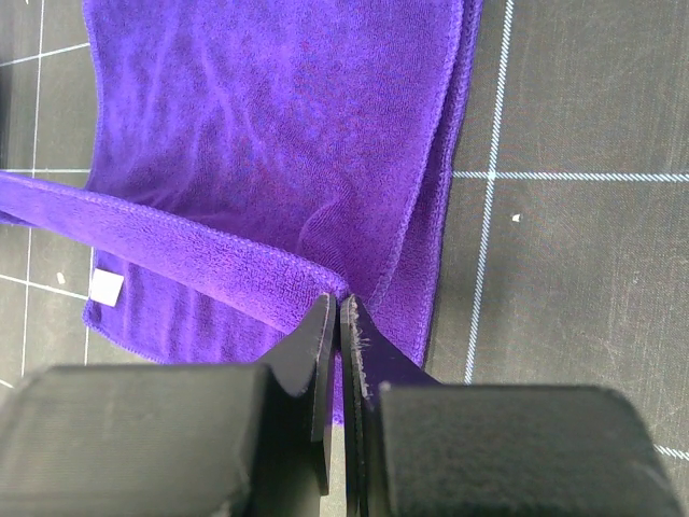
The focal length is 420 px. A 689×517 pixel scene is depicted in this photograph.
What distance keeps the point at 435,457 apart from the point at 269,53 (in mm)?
276

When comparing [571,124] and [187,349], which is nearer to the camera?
[571,124]

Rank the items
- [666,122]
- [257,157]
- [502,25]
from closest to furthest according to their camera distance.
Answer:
1. [666,122]
2. [502,25]
3. [257,157]

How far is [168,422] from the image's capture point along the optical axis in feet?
0.10

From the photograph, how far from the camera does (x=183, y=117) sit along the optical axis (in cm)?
29.5

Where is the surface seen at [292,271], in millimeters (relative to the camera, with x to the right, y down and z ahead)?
(-20, 5, 158)

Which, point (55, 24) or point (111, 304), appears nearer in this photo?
point (111, 304)

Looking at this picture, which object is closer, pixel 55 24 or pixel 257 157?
pixel 257 157

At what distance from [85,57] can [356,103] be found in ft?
0.91

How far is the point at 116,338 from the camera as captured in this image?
0.33m

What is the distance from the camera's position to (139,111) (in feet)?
1.05

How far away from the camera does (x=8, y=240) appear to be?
1.388ft

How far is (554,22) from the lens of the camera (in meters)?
0.19

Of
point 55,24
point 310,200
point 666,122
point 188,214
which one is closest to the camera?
point 666,122

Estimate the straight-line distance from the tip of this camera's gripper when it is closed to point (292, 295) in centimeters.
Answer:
2.2

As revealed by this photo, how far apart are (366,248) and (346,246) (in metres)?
0.01

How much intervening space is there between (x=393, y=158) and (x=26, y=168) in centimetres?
38.8

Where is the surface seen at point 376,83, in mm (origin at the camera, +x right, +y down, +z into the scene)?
(16, -93, 225)

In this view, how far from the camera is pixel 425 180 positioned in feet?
0.69

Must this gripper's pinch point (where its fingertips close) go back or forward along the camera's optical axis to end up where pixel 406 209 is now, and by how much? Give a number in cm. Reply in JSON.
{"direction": "forward", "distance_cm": 6.2}

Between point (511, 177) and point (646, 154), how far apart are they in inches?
2.05

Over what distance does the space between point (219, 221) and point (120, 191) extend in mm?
107

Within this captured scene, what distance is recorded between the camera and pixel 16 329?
0.41m

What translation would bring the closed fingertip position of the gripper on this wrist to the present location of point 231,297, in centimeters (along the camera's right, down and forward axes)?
(-4.7, -0.1, 3.5)

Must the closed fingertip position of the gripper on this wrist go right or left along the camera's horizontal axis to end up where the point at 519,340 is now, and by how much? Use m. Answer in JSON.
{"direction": "right", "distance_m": 0.082}

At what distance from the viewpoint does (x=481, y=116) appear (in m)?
0.20

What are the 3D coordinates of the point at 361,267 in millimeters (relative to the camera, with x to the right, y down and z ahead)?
(8, 5, 214)
